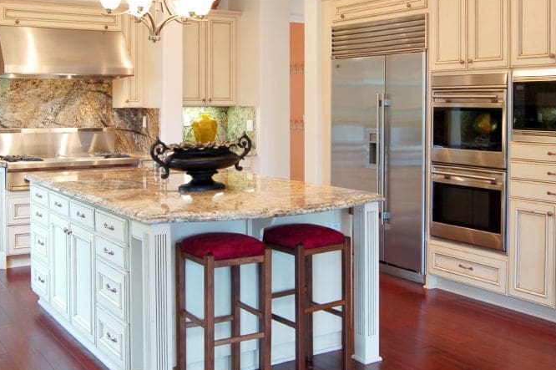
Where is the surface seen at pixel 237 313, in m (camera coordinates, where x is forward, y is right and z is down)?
(3.51, -0.19, 0.61)

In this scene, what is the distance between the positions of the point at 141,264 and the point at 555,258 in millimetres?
2486

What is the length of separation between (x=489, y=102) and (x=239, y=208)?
87.6 inches

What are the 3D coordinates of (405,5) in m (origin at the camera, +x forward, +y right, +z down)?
(5.36, 0.93, -1.31)

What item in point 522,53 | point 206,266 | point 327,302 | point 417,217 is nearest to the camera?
point 206,266

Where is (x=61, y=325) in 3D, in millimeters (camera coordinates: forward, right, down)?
(4443, -1301, 842)

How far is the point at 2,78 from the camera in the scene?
6.42 m

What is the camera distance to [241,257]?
10.6 feet

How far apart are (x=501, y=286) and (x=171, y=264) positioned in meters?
2.38

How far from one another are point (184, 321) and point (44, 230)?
65.7 inches

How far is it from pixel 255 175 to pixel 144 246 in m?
1.66

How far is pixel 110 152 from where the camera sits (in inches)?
274

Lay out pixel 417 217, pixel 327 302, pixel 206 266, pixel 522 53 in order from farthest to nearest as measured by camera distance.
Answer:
pixel 417 217 → pixel 522 53 → pixel 327 302 → pixel 206 266

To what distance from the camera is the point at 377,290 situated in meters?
3.80

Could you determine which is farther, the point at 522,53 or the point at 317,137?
the point at 317,137

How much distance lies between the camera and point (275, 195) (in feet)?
12.2

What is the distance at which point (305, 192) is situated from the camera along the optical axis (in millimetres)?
3859

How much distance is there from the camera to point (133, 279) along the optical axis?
3.37 metres

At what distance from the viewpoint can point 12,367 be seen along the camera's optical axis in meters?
3.75

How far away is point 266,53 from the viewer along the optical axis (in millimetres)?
7002

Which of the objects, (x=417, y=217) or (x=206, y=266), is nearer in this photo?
(x=206, y=266)

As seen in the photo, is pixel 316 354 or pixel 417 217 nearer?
pixel 316 354

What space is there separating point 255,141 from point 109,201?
12.6 ft
